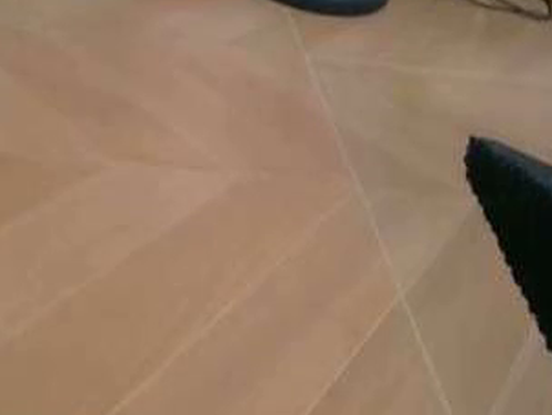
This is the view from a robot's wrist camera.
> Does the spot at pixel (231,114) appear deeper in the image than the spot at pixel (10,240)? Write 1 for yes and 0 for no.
1
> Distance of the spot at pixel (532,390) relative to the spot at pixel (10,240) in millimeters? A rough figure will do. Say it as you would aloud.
six hundred seventy-four millimetres
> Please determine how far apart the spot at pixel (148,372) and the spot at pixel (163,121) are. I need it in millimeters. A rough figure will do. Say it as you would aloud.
four hundred forty-three millimetres
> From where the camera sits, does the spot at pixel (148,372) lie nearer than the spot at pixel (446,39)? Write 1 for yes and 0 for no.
1
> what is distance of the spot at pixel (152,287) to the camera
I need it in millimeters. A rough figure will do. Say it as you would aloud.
seven hundred sixty-three millimetres
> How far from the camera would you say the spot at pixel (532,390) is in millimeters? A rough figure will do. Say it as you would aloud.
eight hundred four millimetres
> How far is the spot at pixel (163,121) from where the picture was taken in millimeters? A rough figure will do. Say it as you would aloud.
one thousand thirty-six millimetres
